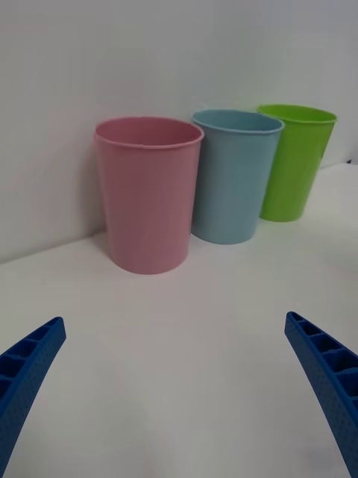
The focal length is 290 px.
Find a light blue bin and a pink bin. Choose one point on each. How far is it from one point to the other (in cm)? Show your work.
Light blue bin: pixel (235, 163), depth ≈ 48.9 cm
Pink bin: pixel (148, 181), depth ≈ 40.3 cm
Offset across the image ≈ 14.4 cm
Depth offset = 48.9 - 40.3 = 8.6 cm
Distance = √(offset across the image² + depth offset²) = √(14.4² + 8.6²) = 16.8 cm
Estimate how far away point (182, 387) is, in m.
0.339
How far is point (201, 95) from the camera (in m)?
0.563
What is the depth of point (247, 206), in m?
0.548
